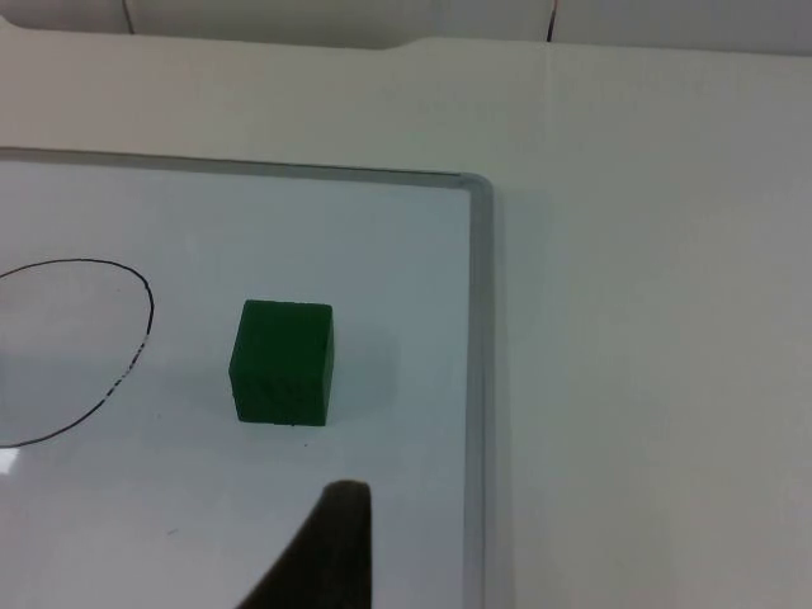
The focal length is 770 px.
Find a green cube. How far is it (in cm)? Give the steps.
Location: (282, 362)
Opposite edges: (277, 424), (285, 302)
Span in the image = √((285 − 277)² + (424 − 302)²) = 122 px
True span ≈ 6.9 cm
Distance = focal length × true span / span in the image = 770 × 6.9 / 122 = 43.5 cm
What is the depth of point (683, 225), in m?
0.555
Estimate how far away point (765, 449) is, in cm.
43.3
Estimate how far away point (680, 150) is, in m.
0.612
